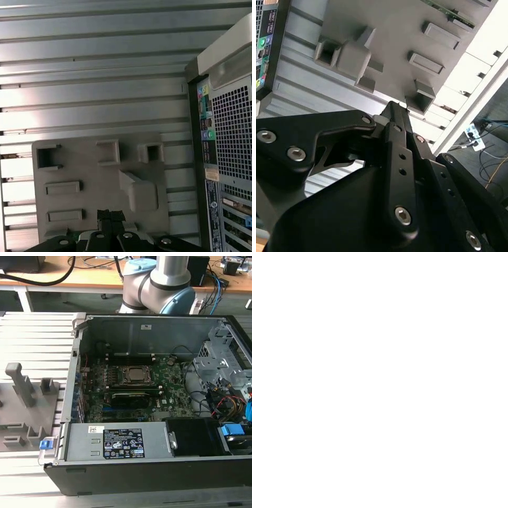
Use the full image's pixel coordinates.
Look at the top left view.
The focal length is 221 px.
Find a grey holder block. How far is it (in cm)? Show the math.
Position in the image: (86, 166)
Edge pixels: (35, 192), (166, 182)
Size in pixels = sqrt((166 - 35)^2 + (192 - 182)^2) = 131 px
True size: about 21.9 cm
Distance = focal length * true size / size in pixels = 221 * 21.9 / 131 = 36.9 cm
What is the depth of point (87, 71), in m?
0.380
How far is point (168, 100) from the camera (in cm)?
38.0
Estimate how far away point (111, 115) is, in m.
0.377
